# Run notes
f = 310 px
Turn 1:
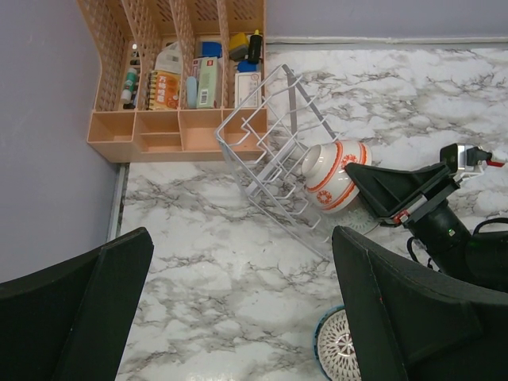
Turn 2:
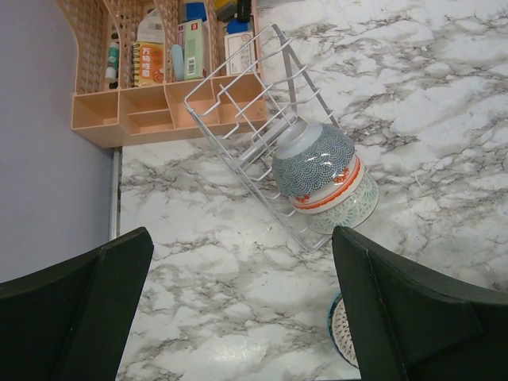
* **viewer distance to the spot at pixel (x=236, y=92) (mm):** 551
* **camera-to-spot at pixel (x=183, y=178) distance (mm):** 569
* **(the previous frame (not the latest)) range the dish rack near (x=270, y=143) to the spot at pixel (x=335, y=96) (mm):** 183
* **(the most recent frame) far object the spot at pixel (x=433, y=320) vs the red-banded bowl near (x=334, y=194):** red-banded bowl near (x=334, y=194)
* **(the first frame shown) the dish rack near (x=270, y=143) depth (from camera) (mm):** 641
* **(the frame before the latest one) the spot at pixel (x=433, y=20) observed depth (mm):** 679
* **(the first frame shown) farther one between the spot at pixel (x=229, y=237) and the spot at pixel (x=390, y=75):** spot at pixel (x=390, y=75)
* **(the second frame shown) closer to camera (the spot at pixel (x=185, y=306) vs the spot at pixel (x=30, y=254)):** spot at pixel (x=30, y=254)
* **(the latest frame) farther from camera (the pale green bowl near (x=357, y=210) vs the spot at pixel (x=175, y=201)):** spot at pixel (x=175, y=201)
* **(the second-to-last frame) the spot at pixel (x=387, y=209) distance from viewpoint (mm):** 387
